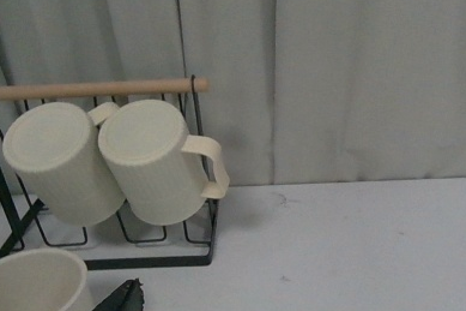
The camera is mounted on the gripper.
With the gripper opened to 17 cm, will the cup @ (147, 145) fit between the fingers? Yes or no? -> yes
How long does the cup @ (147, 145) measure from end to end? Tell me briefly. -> About 11.4 cm.
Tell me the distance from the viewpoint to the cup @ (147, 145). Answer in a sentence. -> The camera is 39.4 cm from the cup @ (147, 145).
